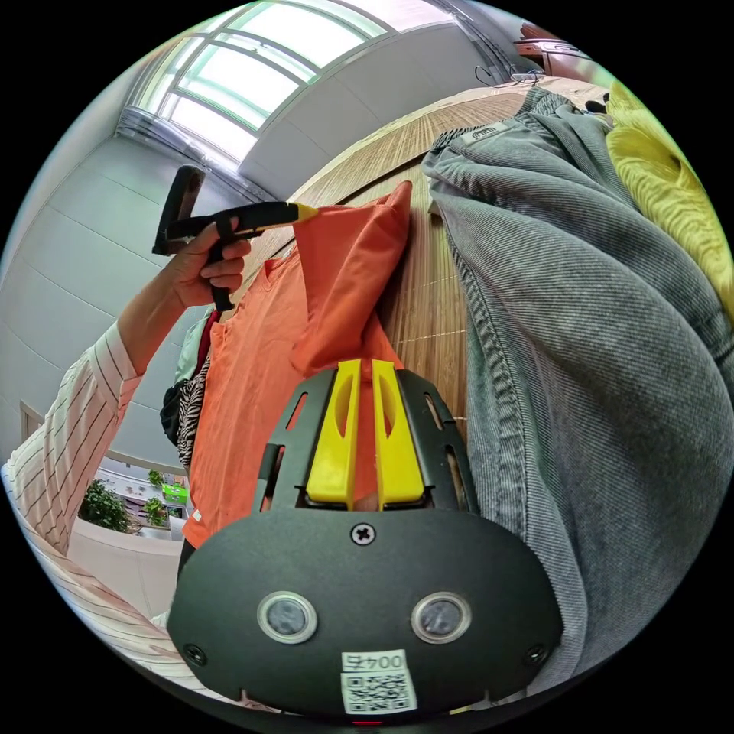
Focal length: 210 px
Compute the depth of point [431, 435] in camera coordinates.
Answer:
77 mm
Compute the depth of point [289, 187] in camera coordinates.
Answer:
1486 mm
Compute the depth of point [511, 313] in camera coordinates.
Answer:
72 mm
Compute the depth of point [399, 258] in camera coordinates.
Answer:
198 mm
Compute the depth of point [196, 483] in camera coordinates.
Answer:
396 mm
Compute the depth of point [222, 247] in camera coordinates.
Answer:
170 mm
